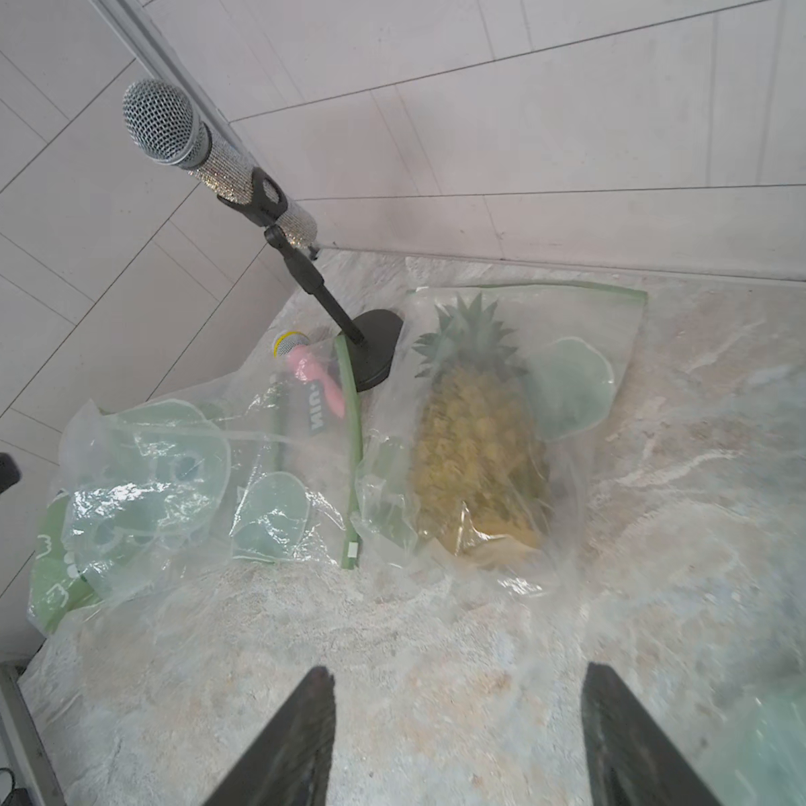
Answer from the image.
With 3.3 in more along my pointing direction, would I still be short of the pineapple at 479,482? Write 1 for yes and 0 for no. 1
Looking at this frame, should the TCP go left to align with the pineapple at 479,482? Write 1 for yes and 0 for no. 0
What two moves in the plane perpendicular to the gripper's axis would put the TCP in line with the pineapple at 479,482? right 0.5 in and down 3.2 in
